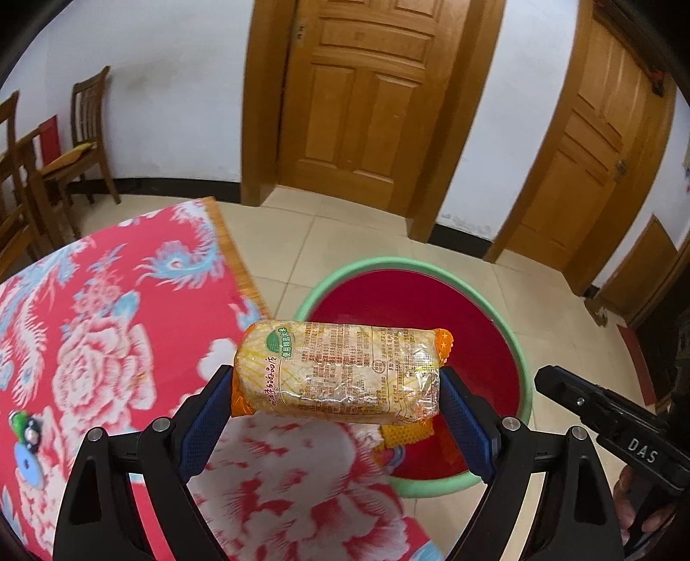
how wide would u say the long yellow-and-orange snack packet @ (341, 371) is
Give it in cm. 4.1
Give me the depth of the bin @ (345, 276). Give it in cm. 27.9
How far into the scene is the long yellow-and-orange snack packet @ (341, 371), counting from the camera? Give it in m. 0.103
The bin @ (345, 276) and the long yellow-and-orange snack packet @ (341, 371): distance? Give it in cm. 18.4
